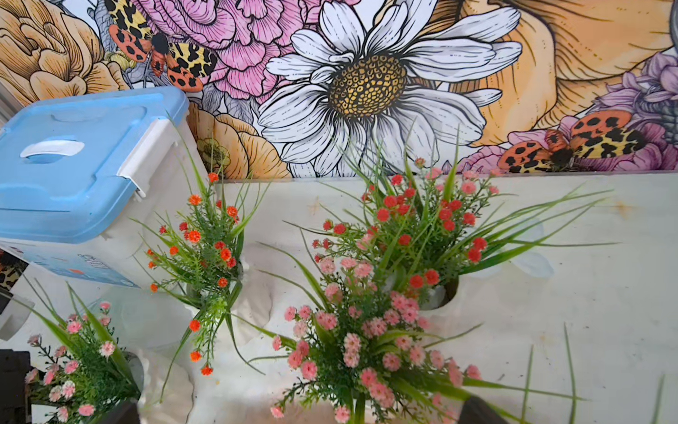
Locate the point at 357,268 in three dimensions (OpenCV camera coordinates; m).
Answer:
(0.011, 0.038, 0.228)

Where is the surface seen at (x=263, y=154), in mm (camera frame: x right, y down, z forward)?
(-130, -89, 533)

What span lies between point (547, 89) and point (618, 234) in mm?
172

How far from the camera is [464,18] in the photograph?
14.52 inches

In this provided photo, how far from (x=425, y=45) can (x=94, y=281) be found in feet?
1.86

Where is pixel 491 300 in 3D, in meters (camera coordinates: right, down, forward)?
(0.166, 0.094, 0.379)

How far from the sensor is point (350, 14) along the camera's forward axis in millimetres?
374

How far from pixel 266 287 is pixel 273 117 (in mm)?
236

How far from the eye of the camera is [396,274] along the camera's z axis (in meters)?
0.24

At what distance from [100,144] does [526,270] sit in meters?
0.53

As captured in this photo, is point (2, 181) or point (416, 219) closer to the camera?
point (416, 219)

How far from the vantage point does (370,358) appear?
0.21m

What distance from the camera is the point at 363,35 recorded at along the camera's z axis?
38.8 centimetres

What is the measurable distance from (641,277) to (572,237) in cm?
6.6

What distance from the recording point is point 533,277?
39.0cm

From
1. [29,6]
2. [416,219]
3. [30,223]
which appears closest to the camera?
[416,219]

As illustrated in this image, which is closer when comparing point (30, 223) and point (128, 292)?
point (30, 223)

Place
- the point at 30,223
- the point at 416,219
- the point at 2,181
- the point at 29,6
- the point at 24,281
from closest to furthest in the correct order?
the point at 416,219 → the point at 30,223 → the point at 2,181 → the point at 29,6 → the point at 24,281

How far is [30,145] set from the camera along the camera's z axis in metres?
0.39

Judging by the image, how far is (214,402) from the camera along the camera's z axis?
0.34m

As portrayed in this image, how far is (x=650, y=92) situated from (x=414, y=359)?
1.345 ft

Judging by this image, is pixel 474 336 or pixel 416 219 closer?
pixel 416 219

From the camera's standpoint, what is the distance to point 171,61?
1.425 ft
